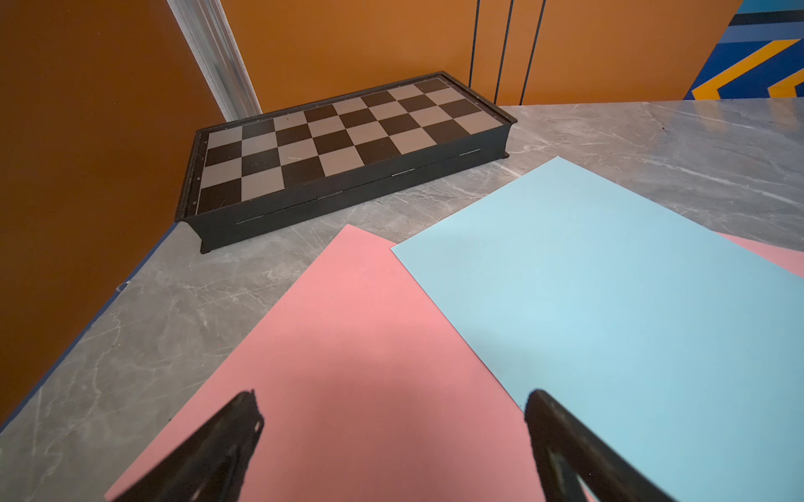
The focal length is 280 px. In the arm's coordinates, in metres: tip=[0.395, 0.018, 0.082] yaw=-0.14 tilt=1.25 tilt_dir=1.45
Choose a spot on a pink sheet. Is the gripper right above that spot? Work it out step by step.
Pink sheet: at (348, 347)
Spot straight below the gripper: (402, 450)
Gap right in the image ≈ -0.034 m
Gap up in the image ≈ 0.053 m
Image right, in the arm's axes = (cos(yaw), sin(yaw)) = (cos(-0.14), sin(-0.14)) = (0.990, -0.140)
Image up, in the arm's axes = (-sin(yaw), cos(yaw)) = (0.140, 0.990)
Move = gap right × image right + gap up × image up = -0.034 × (0.990, -0.140) + 0.053 × (0.140, 0.990) = (-0.026, 0.057) m
New position = tip + move = (0.395, 0.018) + (-0.026, 0.057) = (0.369, 0.075) m
Distance to move = √((-0.026)² + 0.057²) = 0.063 m
Lined up (within 0.02 m)? 0.063 ≥ 0.02, so no
